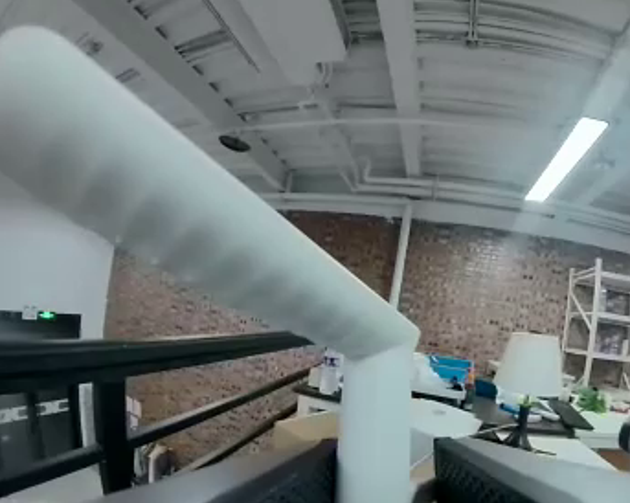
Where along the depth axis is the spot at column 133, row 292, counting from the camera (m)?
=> 4.983
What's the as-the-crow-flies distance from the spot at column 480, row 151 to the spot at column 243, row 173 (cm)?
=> 348.5
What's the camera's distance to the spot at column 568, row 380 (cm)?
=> 181.5
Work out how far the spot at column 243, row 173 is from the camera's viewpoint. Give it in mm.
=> 4606
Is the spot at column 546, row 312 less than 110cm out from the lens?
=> No
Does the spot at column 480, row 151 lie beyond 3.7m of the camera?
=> No
